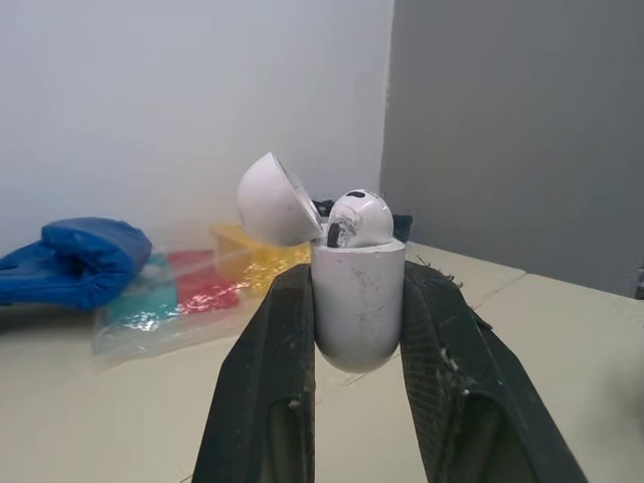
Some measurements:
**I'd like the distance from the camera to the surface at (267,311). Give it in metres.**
~0.073 metres

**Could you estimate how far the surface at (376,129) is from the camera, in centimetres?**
~89.2 centimetres

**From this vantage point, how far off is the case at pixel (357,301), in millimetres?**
~79 millimetres

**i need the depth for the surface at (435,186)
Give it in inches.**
~34.2 inches

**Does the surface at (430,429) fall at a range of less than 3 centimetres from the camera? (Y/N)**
N

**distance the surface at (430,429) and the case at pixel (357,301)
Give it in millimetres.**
~26 millimetres

